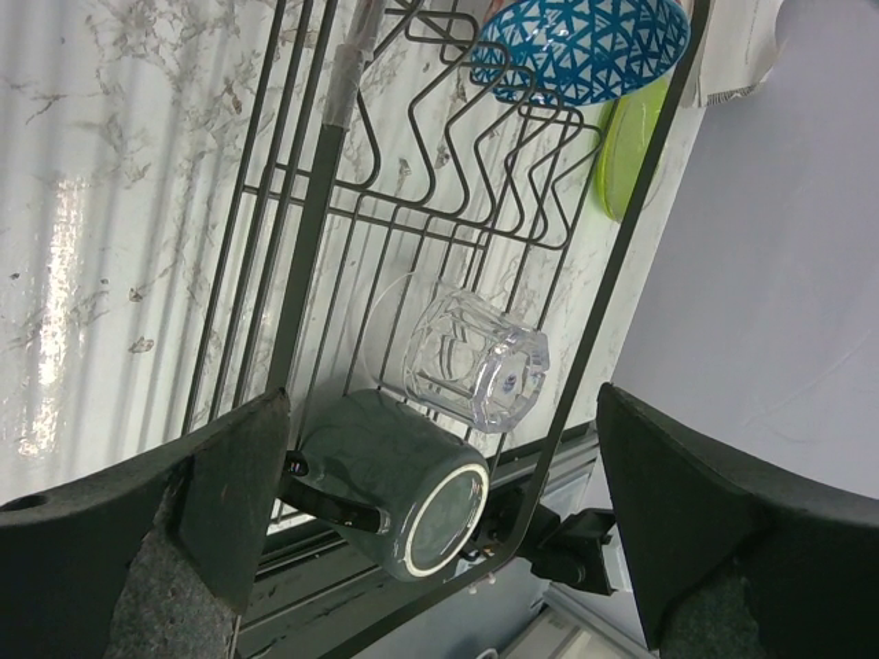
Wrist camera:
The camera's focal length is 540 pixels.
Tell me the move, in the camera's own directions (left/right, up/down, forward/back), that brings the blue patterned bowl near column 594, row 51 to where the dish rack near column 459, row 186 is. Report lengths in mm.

left by 82 millimeters, down by 69 millimeters and forward by 55 millimeters

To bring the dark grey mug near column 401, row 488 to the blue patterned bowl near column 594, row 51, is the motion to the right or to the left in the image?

right

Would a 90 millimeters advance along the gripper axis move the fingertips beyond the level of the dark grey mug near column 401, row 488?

yes

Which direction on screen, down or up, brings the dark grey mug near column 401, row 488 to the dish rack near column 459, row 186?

up

